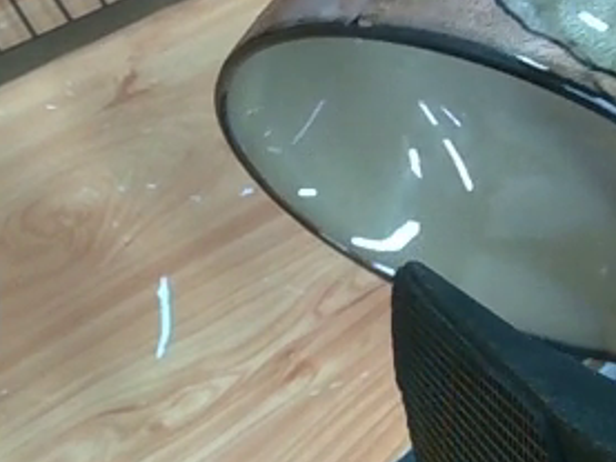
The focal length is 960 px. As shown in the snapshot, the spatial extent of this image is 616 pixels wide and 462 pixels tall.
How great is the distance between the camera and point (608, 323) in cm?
24.1

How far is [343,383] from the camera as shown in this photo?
43.9 cm

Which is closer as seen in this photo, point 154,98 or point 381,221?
point 381,221

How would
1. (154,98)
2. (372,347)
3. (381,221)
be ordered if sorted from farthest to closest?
(372,347)
(154,98)
(381,221)

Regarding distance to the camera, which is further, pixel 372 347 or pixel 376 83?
pixel 372 347

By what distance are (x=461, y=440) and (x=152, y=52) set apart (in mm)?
340

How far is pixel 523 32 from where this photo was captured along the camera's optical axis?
0.161m

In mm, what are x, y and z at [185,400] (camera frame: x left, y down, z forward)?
(51, 69, 397)

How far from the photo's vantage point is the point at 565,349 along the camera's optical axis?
0.823 ft

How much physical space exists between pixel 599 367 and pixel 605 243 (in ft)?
0.103

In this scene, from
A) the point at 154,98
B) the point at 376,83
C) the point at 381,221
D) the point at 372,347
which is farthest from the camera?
the point at 372,347

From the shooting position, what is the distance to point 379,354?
0.453 metres

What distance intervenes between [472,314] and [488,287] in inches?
5.59

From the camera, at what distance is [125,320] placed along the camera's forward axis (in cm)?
39.1

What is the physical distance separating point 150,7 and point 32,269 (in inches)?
4.71

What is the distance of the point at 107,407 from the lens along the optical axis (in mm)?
379

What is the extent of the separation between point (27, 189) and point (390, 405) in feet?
0.625

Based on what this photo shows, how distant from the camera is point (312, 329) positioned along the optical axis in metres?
0.437

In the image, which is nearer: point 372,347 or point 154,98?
point 154,98

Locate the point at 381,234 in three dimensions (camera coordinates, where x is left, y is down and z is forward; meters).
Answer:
(-0.019, 0.001, 0.265)

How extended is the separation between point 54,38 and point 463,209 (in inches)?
6.89

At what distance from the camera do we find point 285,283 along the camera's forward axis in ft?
1.427

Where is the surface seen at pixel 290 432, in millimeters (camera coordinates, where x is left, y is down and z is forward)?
(9, 85, 420)
